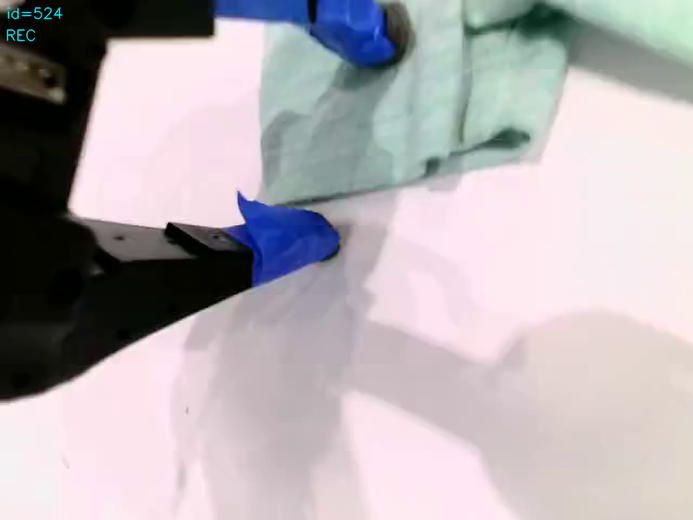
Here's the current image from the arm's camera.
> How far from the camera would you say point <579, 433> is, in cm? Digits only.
7.7
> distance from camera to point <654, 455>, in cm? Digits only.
7.0
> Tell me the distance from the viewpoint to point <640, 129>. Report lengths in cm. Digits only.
7.7
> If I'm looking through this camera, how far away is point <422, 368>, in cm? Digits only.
9.5
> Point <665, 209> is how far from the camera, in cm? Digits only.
7.3
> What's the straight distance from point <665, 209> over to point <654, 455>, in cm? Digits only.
4.0
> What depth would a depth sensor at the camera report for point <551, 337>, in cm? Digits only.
8.1
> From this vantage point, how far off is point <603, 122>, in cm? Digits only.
8.0
